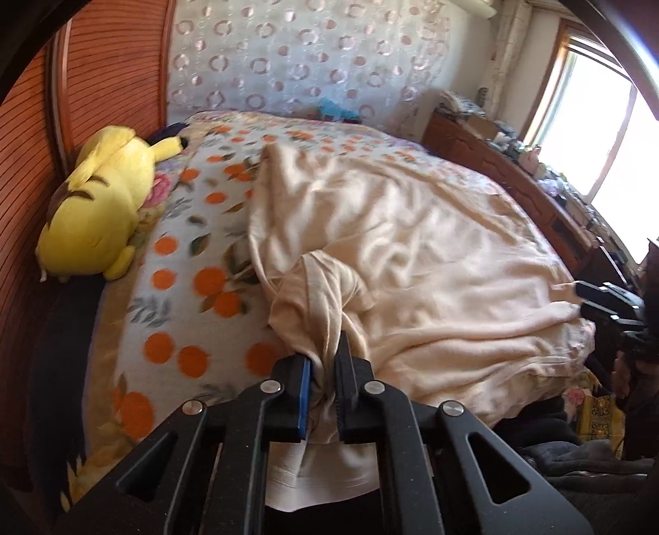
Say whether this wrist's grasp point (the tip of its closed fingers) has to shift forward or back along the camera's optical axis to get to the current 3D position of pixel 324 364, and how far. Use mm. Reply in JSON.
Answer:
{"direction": "back", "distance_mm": 28}

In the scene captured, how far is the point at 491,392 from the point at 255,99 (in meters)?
2.18

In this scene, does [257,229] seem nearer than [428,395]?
No

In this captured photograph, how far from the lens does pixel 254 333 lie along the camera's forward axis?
147 mm

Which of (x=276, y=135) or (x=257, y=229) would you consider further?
(x=276, y=135)

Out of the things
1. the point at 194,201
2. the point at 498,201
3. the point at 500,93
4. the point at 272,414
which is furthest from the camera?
the point at 500,93

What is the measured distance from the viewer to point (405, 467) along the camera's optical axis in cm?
4.5

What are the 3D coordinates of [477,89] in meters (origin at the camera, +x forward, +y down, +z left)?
(1.607, -1.822, -1.501)

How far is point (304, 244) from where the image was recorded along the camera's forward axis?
18.2cm

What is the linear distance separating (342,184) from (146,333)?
0.21 meters

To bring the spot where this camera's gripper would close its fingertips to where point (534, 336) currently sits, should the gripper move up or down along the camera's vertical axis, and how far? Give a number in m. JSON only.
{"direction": "down", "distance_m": 0.021}

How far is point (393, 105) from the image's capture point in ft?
5.74

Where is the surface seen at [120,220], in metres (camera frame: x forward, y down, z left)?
(0.369, -0.110, 0.395)

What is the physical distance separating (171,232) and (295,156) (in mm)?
156

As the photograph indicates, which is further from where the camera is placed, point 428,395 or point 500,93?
point 500,93

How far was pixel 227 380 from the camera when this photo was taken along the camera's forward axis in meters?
0.12

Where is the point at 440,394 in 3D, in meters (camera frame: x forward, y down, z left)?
(0.128, 0.070, -0.070)

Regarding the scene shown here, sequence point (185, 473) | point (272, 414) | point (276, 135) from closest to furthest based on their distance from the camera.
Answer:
point (185, 473)
point (272, 414)
point (276, 135)

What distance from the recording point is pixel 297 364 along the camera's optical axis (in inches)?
3.71

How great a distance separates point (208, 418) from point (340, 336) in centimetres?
6.7

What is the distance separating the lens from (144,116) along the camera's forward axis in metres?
0.67

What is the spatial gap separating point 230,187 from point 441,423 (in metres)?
0.26

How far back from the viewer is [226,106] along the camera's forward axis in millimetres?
1582

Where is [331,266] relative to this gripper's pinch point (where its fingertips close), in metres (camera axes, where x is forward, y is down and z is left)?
(0.002, -0.040, -0.005)

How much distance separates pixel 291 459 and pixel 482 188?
0.57 metres

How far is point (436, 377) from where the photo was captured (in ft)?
0.44

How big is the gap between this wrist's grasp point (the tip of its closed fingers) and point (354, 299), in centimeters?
3.5
